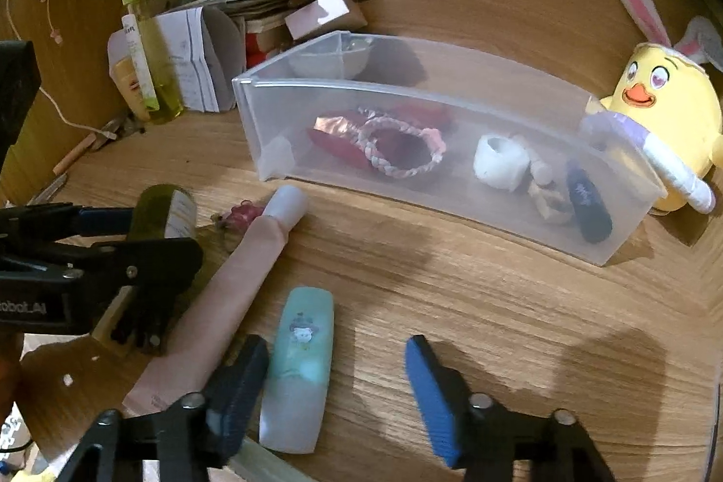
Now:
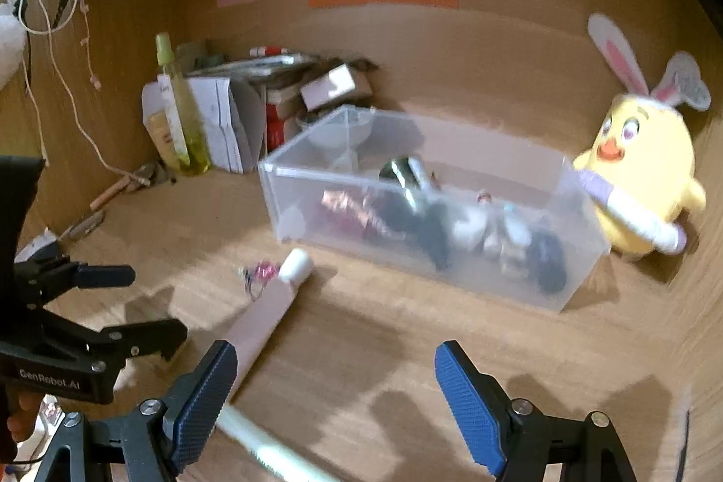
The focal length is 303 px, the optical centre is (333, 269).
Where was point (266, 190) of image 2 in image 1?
[245, 115]
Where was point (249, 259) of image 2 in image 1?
[226, 204]
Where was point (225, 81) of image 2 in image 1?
[197, 11]
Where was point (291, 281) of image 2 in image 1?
[279, 225]
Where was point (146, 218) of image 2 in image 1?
[110, 174]
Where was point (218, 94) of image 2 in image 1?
[189, 26]
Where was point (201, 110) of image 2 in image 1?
[171, 49]
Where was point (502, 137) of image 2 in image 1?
[523, 68]
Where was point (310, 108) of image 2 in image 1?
[297, 37]
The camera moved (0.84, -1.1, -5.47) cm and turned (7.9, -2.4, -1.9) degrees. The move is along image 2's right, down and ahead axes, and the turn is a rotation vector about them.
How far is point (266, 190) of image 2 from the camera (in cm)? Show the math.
In image 1: (245, 115)
Lens distortion: too large to triangulate
Depth by eye: about 22.9 cm
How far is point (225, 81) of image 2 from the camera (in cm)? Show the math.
In image 1: (197, 11)
Lens distortion: too large to triangulate
Depth by eye: about 28.2 cm
